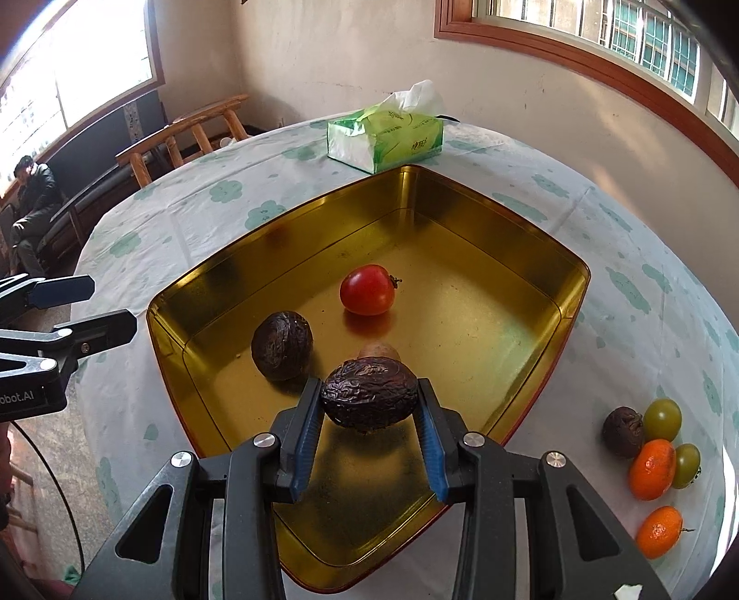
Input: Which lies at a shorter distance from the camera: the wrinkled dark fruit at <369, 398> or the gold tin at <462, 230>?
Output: The nearer one is the wrinkled dark fruit.
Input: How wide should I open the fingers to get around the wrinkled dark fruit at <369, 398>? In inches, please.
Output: I'd say 1.4 inches.
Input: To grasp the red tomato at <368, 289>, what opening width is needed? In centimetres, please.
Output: Somewhere near 3.4 centimetres.
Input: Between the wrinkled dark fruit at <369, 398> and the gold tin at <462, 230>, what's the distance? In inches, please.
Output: It comes to 7.1 inches.
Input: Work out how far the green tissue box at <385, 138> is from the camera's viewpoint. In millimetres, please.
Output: About 277 millimetres from the camera.
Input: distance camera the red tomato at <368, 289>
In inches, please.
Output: It's 6.6 inches away.
